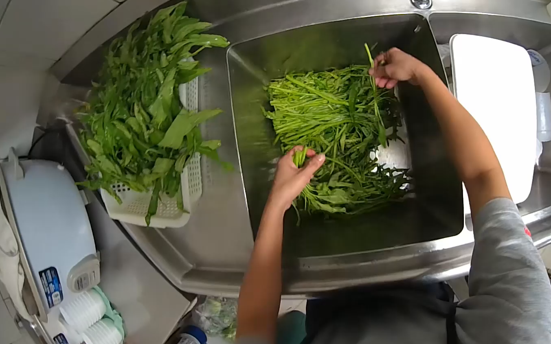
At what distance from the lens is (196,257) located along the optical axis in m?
0.545

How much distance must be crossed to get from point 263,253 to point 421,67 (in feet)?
1.324

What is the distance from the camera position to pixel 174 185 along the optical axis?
1.289 ft

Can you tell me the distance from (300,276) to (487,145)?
41.2cm

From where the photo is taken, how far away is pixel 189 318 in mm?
1224

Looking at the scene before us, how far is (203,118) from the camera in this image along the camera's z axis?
365mm

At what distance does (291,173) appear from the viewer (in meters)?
0.416

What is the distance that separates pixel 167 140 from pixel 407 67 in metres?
0.397

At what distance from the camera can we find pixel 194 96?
461mm

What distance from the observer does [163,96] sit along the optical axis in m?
0.325

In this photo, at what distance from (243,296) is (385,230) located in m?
0.497

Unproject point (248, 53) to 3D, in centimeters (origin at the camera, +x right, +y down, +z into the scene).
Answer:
(-8.0, -32.7, 63.8)

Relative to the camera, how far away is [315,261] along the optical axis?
1.510 ft

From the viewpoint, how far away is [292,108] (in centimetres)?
69.9

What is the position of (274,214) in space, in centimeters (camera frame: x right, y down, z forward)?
(-0.2, 6.8, 40.1)

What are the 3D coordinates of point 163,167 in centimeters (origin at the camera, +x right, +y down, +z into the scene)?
(-16.9, -0.6, 35.1)
